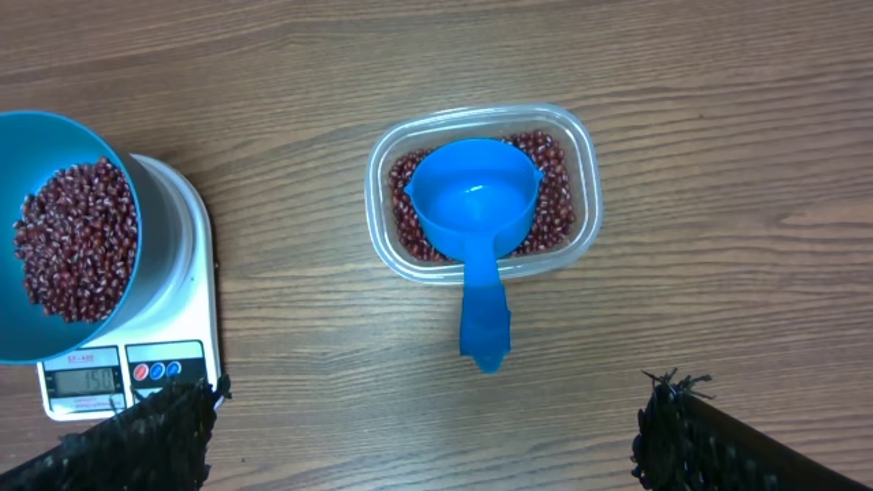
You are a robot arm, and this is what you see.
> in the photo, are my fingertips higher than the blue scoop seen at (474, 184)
No.
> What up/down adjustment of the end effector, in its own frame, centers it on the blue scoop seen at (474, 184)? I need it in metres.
Go 0.027 m down.
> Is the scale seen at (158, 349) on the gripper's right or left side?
Pretty sure it's left.
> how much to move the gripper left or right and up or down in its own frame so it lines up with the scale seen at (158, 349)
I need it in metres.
You'd move 0.230 m left and 0.162 m down.
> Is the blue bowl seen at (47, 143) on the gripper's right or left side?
Pretty sure it's left.
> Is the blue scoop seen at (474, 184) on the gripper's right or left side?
Pretty sure it's right.
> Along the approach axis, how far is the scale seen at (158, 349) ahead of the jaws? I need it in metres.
Looks like 0.223 m.
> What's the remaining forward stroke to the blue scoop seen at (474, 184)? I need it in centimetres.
24.9 cm along the approach axis.
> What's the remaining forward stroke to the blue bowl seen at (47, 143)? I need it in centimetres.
Approx. 25.3 cm.
